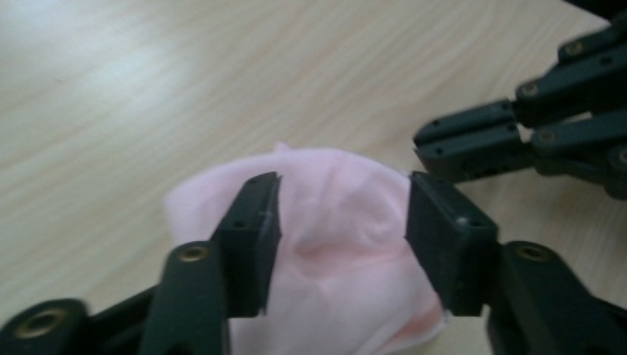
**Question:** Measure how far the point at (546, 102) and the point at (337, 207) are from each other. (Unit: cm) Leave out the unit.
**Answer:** 9.3

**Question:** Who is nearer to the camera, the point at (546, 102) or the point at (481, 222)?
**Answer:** point at (481, 222)

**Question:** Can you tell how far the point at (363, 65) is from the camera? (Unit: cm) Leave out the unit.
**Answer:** 20.6

